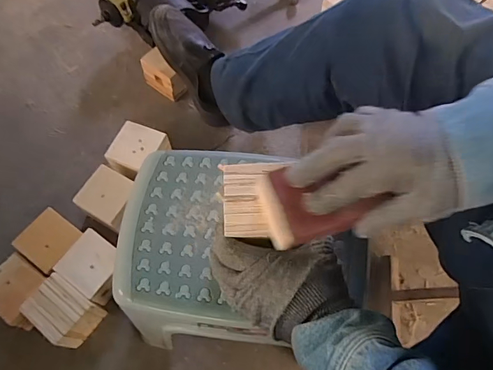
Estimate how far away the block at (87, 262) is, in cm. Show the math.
Edges: (61, 258), (111, 296)
Real span ≈ 11.6 cm
Span in pixels = √((111 − 61)² + (296 − 258)²) = 63 px
Focal length ≈ 410 px
Distance from the camera = focal length × real span / span in pixels = 410 × 11.6 / 63 = 75.5 cm
